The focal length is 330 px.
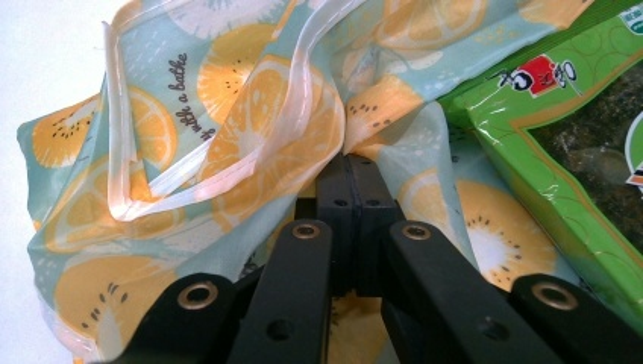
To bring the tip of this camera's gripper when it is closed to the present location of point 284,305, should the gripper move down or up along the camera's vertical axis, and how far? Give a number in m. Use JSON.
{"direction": "down", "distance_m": 0.019}

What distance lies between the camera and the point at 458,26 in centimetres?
10.6

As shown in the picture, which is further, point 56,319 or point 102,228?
point 102,228

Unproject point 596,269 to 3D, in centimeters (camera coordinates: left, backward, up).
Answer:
(-6.8, -8.0, -2.1)

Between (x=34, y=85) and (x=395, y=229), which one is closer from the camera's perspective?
(x=395, y=229)

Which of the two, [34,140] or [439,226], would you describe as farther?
[34,140]

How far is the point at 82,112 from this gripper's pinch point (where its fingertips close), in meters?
0.103

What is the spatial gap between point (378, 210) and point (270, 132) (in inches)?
1.32

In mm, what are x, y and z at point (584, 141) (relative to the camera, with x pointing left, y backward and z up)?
(-74, -92, 11)

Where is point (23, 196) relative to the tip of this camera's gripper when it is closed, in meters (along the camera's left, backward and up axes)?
(0.127, -0.016, -0.004)

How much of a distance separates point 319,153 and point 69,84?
0.137 metres

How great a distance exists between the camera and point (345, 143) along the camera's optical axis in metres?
0.092

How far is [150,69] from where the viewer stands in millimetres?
110

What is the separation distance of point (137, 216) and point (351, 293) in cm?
6.3

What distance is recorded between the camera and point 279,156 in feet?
0.280

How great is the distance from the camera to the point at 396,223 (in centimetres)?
7.5

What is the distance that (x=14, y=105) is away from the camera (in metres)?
0.150

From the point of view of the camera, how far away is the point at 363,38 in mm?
94

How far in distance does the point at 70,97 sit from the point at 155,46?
69 mm

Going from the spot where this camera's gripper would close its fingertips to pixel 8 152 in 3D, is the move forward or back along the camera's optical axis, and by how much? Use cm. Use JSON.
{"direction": "forward", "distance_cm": 2.7}

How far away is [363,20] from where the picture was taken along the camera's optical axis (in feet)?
0.304

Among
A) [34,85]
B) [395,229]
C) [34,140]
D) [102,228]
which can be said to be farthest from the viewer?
[34,85]

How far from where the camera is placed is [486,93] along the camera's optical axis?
3.86 inches

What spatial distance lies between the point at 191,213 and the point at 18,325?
0.080 meters

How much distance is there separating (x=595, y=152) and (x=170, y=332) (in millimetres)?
112

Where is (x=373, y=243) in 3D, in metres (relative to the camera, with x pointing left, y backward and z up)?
(-0.012, -0.076, -0.014)

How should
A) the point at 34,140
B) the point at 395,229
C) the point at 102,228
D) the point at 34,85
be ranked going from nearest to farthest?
the point at 395,229 < the point at 102,228 < the point at 34,140 < the point at 34,85
